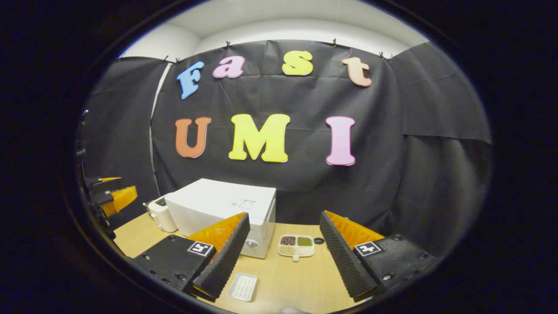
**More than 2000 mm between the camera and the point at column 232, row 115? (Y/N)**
N

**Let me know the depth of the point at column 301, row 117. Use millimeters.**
The point at column 301, row 117 sits about 743 mm away.

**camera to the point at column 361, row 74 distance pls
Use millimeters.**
Roughly 606 mm from the viewpoint.

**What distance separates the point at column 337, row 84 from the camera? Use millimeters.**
The depth is 662 mm.

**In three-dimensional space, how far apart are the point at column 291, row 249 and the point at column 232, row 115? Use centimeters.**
Around 87.3 cm.

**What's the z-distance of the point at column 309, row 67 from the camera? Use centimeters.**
It's 67.5 cm away.

